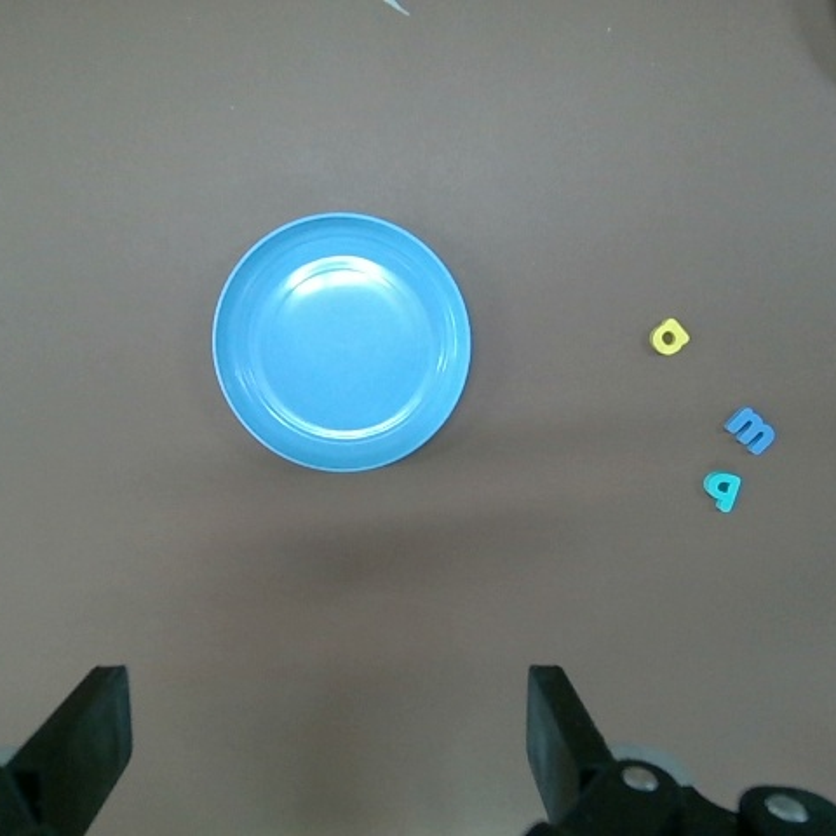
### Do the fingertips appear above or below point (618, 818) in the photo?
Above.

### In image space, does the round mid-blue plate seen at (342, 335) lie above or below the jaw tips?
Above.

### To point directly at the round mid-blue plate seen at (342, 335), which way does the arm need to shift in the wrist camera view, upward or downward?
Up.

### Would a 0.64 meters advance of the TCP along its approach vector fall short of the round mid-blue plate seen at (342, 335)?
No.

